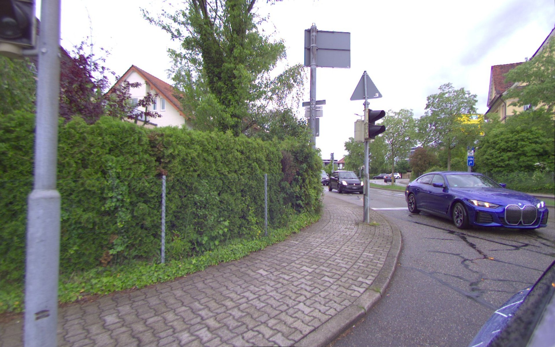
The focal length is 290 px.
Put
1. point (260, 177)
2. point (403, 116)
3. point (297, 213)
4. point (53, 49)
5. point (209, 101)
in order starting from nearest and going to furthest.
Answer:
point (53, 49) → point (260, 177) → point (209, 101) → point (297, 213) → point (403, 116)

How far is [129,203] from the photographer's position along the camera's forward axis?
12.4 ft

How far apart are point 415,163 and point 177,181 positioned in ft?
165

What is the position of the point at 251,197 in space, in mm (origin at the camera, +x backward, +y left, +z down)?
(-5845, 452, 539)

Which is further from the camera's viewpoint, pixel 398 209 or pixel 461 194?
pixel 398 209

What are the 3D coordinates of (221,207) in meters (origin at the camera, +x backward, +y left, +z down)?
(-5.11, 0.93, 0.64)

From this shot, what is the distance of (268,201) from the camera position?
20.3 feet

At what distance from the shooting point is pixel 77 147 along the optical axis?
350 cm

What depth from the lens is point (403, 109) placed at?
24.6m

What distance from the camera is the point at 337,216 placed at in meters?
8.30

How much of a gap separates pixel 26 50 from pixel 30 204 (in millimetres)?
2098

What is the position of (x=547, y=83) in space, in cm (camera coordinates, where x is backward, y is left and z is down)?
(-1077, -1027, -314)

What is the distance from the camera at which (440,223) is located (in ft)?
26.1

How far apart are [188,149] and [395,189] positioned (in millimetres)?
21817

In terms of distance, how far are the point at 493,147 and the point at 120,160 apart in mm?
33364

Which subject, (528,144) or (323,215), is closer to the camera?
(323,215)

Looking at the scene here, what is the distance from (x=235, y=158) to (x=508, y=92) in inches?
530

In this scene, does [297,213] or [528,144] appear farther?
[528,144]

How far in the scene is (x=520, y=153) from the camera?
1021 inches

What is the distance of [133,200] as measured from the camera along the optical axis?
3844 mm

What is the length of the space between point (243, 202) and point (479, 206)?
570 cm

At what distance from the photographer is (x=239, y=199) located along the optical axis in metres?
5.43

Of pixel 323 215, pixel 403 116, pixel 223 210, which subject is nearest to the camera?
pixel 223 210
